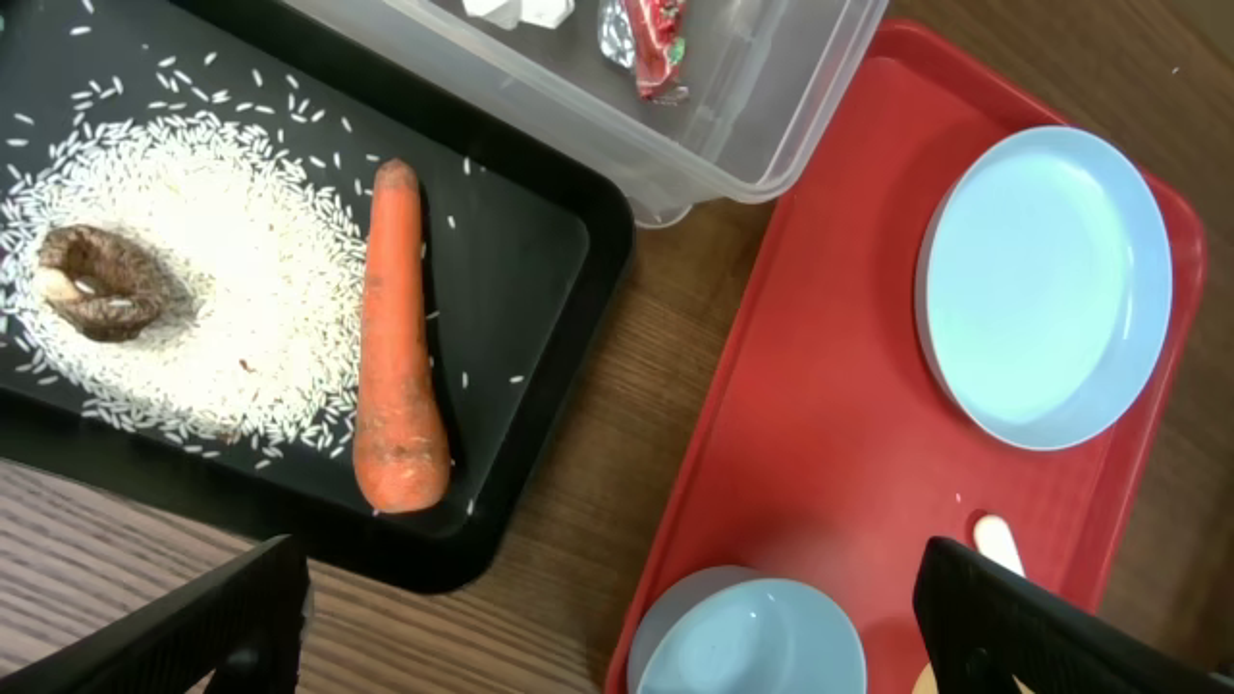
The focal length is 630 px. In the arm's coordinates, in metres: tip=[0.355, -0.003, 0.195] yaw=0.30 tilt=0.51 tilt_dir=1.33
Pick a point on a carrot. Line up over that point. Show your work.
Carrot: at (400, 459)
Going straight down, the gripper lands at: (495, 409)
Error right in the picture: about -0.041 m
Error up in the picture: about -0.014 m
Picture right, in the arm's axes = (cos(yaw), sin(yaw)) = (cos(0.30), sin(0.30)) = (0.955, 0.296)
Picture up, in the arm's axes = (-sin(yaw), cos(yaw)) = (-0.296, 0.955)
Move = error right * picture right + error up * picture up = -0.041 * (0.955, 0.296) + (-0.014) * (-0.296, 0.955) = (-0.035, -0.026) m
Target = tip + move = (0.355, -0.003) + (-0.035, -0.026) = (0.320, -0.029) m
Length of the move = sqrt((-0.035)^2 + (-0.026)^2) = 0.044 m
Lined up to begin with (within 0.02 m)? 0.044 >= 0.02, so no
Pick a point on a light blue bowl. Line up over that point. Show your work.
Light blue bowl: at (743, 633)
Going straight down, the gripper lands at: (495, 409)
Error right in the picture: about 0.129 m
Error up in the picture: about -0.122 m
Picture right, in the arm's axes = (cos(yaw), sin(yaw)) = (cos(0.30), sin(0.30)) = (0.955, 0.296)
Picture up, in the arm's axes = (-sin(yaw), cos(yaw)) = (-0.296, 0.955)
Move = error right * picture right + error up * picture up = 0.129 * (0.955, 0.296) + (-0.122) * (-0.296, 0.955) = (0.159, -0.078) m
Target = tip + move = (0.355, -0.003) + (0.159, -0.078) = (0.514, -0.081) m
Length of the move = sqrt(0.159^2 + (-0.078)^2) = 0.177 m
Lined up to begin with (within 0.02 m)? 0.177 >= 0.02, so no
